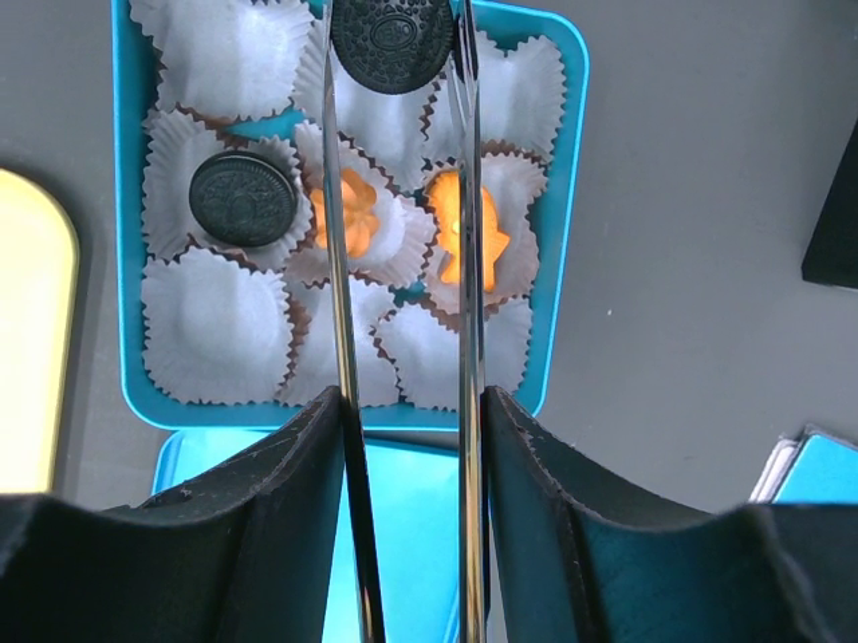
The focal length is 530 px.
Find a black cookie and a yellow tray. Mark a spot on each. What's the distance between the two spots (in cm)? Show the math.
Black cookie: pixel (239, 194), depth ≈ 23.6 cm
Yellow tray: pixel (40, 248), depth ≈ 24.2 cm
Offset in the image plane ≈ 9.8 cm
Depth offset = 24.2 - 23.6 = 0.6 cm
Distance = sqrt(offset in the image plane^2 + depth offset^2) = sqrt(9.8^2 + 0.6^2) = 9.8 cm
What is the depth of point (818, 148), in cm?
31.0
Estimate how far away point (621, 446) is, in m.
0.329
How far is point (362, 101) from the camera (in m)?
0.237
